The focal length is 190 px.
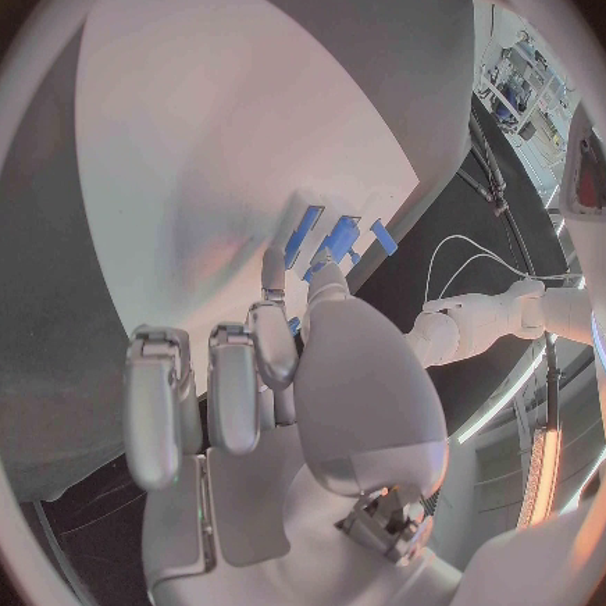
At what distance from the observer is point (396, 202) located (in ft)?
0.866

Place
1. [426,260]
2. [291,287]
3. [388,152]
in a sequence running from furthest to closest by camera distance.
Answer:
[426,260], [291,287], [388,152]

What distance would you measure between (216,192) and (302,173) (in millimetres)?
53

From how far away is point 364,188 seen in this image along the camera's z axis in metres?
0.169

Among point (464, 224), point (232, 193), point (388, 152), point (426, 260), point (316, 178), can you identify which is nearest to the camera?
point (232, 193)

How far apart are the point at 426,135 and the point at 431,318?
27.7 centimetres

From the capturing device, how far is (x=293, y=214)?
12.1cm

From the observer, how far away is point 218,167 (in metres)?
0.069

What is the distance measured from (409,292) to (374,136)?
29.54 inches

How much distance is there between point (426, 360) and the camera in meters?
0.315

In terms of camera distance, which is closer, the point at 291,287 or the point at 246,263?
the point at 246,263

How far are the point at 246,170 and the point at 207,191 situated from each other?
20mm

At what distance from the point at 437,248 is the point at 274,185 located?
753 mm

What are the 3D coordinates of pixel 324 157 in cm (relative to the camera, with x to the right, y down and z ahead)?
(1.4, -7.4, 10.7)

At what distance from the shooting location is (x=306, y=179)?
0.111m

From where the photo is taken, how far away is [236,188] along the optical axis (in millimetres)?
84

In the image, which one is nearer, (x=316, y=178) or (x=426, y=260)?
(x=316, y=178)

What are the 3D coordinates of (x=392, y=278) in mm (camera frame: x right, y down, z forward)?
(396, -89, 778)

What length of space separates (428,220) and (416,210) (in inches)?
9.43

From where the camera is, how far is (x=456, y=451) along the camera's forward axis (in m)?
1.423

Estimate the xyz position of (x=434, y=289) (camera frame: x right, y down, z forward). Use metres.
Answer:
(0.542, -0.049, 0.668)

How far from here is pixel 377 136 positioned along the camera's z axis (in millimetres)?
121
